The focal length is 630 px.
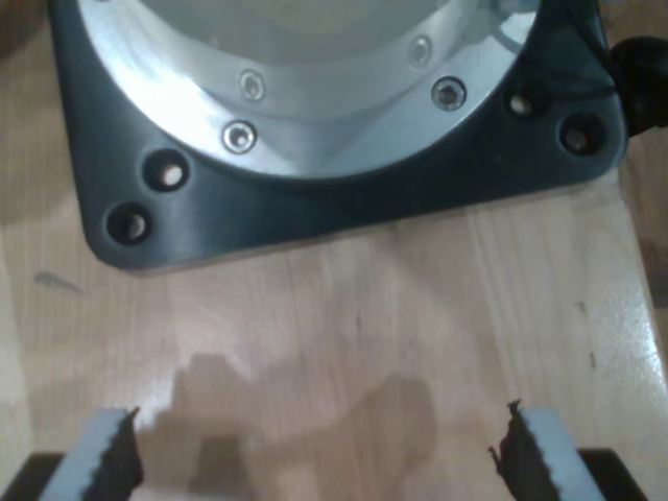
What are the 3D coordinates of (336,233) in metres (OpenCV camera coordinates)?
(0.000, -0.006, 0.173)

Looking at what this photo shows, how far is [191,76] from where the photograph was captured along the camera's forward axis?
0.520 ft

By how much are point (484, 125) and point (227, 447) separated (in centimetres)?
10.9

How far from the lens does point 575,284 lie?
0.17 m

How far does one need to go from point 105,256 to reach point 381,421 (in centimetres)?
8.5

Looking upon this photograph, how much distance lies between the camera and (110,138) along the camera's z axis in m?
0.17

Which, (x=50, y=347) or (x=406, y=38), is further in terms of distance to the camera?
(x=50, y=347)

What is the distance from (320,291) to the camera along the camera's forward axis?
173 millimetres

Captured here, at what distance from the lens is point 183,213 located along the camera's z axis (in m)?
0.17

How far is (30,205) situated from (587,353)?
0.16 metres

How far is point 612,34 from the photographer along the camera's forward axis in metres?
0.18

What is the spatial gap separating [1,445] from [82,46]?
0.359 feet

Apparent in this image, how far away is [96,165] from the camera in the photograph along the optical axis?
0.562 feet

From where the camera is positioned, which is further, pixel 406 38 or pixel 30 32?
pixel 30 32

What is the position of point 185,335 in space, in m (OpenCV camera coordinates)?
(-0.041, 0.022, 0.173)

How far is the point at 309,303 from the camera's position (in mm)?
172

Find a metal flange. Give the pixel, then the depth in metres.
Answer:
(313,163), 0.159 metres

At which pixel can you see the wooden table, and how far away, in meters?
(343,314), 0.172 meters
